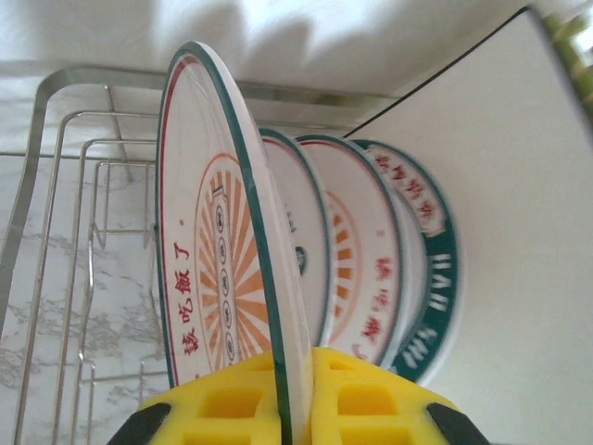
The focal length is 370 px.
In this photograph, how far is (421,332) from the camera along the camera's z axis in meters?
0.199

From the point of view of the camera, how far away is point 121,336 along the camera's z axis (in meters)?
0.284

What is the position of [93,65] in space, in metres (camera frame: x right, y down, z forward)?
(-0.130, -0.103, 0.232)

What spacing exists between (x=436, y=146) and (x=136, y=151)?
9.61 inches

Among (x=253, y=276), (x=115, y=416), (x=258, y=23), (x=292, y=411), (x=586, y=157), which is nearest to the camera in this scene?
(x=292, y=411)

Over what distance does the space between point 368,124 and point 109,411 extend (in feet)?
0.937

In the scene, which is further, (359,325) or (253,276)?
(359,325)

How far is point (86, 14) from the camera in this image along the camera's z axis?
0.198 meters

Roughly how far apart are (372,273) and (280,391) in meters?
0.140

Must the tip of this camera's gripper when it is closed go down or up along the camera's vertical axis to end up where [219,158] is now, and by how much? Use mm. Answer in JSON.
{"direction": "up", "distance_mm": 62}

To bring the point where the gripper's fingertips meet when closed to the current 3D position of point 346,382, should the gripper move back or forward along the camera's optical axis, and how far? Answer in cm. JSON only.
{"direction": "back", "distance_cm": 2.2}

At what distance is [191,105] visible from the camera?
0.146 metres

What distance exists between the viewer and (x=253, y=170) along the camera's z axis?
0.071 meters

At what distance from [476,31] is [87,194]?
325mm

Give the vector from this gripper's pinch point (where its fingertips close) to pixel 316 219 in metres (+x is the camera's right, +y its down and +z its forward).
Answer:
(0.009, -0.039, 0.081)

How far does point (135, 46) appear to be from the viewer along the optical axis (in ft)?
0.725

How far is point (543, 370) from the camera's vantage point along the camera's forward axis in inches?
6.74

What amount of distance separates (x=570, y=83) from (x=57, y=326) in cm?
36.1

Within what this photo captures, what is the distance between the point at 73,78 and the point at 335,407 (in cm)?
26.1

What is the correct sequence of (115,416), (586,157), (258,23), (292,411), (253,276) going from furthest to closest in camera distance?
(115,416) > (258,23) > (586,157) > (253,276) > (292,411)

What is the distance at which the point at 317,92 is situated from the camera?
27.6cm

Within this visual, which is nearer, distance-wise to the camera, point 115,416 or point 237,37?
point 237,37

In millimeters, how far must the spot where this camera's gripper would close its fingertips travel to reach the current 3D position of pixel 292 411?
32

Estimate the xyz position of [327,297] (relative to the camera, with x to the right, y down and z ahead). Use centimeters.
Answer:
(1.4, 3.2, 16.1)

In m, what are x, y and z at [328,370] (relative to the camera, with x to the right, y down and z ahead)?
(0.007, 0.031, 0.077)

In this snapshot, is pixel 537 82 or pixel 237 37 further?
pixel 237 37

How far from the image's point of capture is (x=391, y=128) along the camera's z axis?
25.9 centimetres
